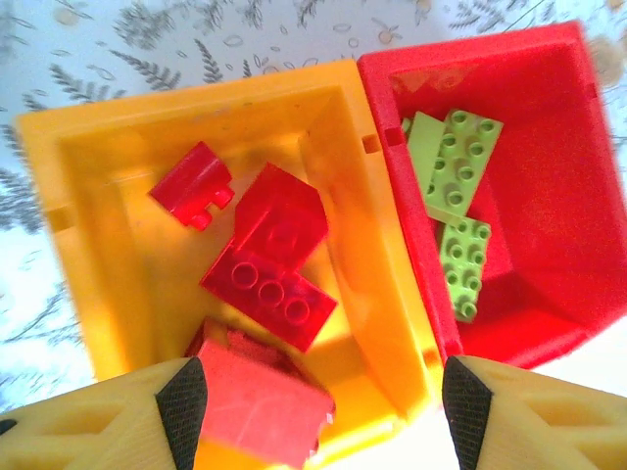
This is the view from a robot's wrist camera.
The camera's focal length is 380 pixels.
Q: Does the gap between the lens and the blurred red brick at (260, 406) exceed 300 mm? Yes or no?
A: No
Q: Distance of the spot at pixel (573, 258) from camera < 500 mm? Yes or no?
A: Yes
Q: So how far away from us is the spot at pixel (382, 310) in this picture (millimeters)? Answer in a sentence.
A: The camera sees the spot at pixel (382, 310) at a depth of 169 mm.
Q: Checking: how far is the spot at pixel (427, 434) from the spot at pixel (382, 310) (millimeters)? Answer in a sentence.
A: Between the spot at pixel (427, 434) and the spot at pixel (382, 310), the distance is 120 mm.
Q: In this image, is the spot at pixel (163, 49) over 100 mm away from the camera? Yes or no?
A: Yes
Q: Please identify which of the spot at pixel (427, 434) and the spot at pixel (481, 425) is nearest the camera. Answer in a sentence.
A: The nearer to the camera, of the spot at pixel (427, 434) and the spot at pixel (481, 425), is the spot at pixel (481, 425).
